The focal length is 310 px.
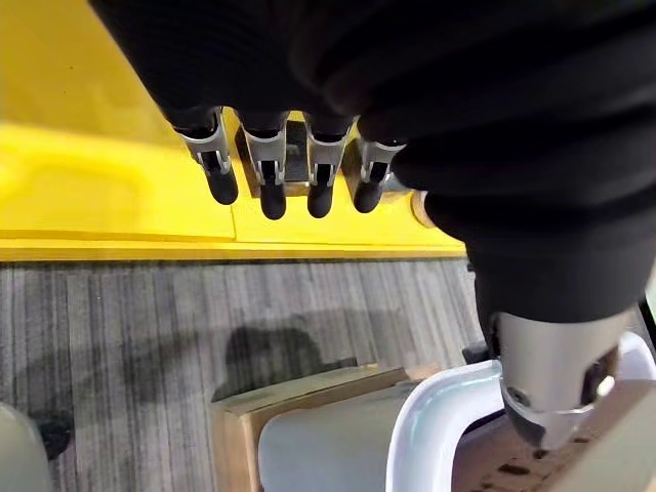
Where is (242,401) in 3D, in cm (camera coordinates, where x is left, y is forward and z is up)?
(16.0, 53.5, -24.9)

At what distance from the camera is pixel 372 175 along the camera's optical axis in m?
0.147

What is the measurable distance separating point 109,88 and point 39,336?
0.376 metres

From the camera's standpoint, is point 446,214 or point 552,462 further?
point 552,462

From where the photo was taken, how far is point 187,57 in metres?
0.067

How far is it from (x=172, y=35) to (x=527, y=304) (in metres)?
0.088

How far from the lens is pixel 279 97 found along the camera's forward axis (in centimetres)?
7.8

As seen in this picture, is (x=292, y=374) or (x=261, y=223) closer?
(x=261, y=223)

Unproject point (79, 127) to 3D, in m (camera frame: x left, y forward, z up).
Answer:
(0.316, 0.381, 0.161)

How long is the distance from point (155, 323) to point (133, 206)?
24.5 cm

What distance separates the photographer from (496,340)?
0.249ft

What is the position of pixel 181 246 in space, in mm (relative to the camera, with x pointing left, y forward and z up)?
(209, 423, 15)

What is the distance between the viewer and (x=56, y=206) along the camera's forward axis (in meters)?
0.353

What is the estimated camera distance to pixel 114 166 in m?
0.391

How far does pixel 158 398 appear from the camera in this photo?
518 mm

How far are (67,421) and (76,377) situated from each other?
0.061 metres

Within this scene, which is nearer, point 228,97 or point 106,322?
point 228,97

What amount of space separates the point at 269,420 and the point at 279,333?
22.6 centimetres

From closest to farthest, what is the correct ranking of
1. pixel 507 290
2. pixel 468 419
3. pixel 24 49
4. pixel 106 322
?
pixel 507 290
pixel 468 419
pixel 24 49
pixel 106 322

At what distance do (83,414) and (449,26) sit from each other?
63.5cm

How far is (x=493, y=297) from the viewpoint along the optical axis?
6.7 cm

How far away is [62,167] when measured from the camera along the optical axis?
36.3 centimetres

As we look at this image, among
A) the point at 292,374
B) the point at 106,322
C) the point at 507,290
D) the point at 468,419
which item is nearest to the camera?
the point at 507,290
